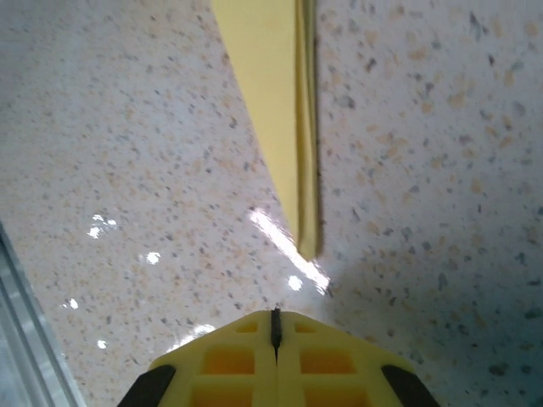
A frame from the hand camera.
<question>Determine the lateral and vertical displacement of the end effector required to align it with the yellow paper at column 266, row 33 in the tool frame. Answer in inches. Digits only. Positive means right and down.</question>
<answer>(-0.1, -3.0)</answer>
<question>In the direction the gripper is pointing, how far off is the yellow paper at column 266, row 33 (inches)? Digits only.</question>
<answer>2.4</answer>
